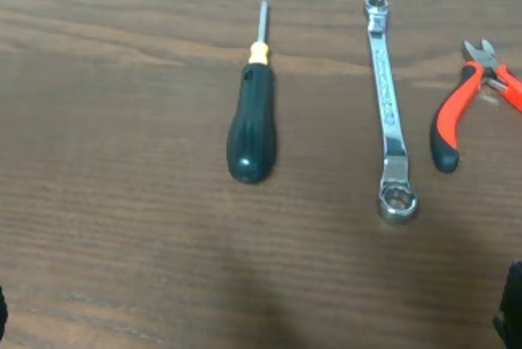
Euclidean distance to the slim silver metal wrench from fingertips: 8.6 inches
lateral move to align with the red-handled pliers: Right: 5.5 inches
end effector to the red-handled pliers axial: 8.5 inches
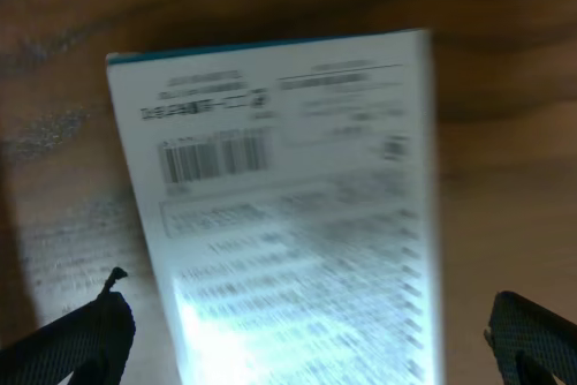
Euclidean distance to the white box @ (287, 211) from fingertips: 1.1 inches
